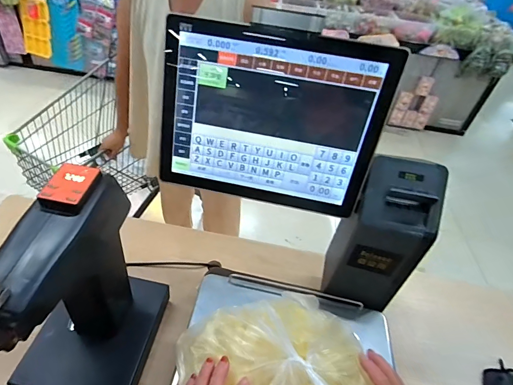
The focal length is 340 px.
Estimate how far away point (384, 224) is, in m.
0.555
